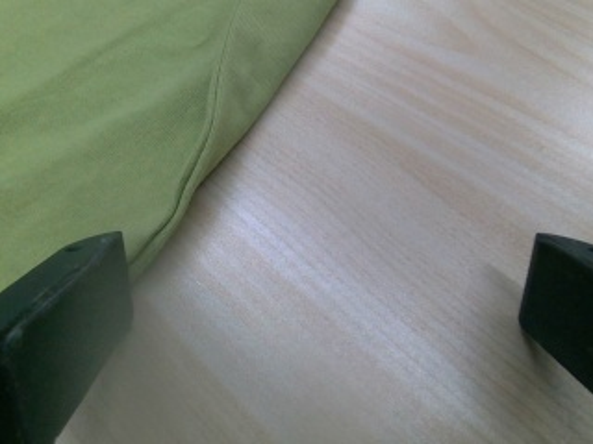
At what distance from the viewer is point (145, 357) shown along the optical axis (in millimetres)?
92

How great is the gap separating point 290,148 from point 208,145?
2.4 centimetres

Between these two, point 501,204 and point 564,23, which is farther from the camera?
point 564,23

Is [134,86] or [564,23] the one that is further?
[564,23]

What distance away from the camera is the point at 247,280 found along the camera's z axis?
10.1cm

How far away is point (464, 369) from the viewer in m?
0.092

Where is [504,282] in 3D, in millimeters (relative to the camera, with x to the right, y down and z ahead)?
(52, 15, 102)

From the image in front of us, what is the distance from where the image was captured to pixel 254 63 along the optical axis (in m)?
0.125

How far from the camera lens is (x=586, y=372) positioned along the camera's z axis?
7.1cm

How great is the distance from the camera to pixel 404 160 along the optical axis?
0.118m

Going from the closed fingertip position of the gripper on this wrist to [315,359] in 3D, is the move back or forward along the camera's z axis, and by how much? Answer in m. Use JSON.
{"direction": "back", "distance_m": 0.020}

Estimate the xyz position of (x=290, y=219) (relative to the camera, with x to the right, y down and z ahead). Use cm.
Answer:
(-0.2, -0.1, 10.9)

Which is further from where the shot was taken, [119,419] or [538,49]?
[538,49]

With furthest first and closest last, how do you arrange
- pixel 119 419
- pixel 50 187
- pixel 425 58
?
1. pixel 425 58
2. pixel 50 187
3. pixel 119 419

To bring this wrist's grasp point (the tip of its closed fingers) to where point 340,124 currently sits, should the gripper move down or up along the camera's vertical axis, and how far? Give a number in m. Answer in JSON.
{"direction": "up", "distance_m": 0.036}

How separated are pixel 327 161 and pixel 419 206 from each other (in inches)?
1.13

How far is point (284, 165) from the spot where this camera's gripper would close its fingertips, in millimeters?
25

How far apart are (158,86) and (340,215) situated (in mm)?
71

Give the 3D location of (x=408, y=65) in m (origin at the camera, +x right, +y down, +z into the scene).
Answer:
(0.038, -0.053, 0.136)

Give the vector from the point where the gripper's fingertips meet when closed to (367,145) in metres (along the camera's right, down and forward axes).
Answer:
(0.015, -0.029, 0.008)

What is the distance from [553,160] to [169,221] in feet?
0.363

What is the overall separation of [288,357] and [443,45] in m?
0.117

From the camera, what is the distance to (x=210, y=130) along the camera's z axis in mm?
115

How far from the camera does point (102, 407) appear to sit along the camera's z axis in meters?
0.087

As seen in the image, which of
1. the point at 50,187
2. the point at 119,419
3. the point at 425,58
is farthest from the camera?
the point at 425,58

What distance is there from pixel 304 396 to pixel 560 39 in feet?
0.484

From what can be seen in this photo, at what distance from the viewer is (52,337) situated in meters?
0.058
